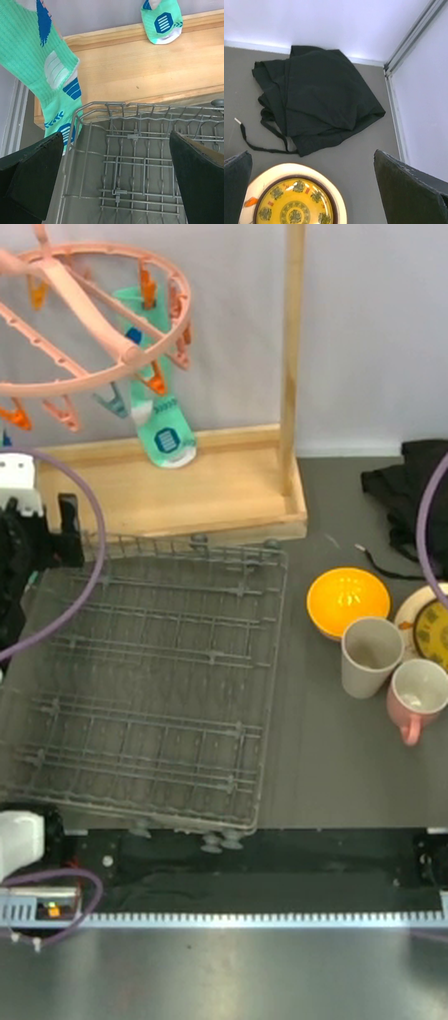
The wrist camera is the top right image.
the crumpled black cloth at (318, 96) side-to-side offset from the fingertips - right by 0.2 inches
the crumpled black cloth at (318, 96) forward distance from tips along the approach axis - 10.5 inches
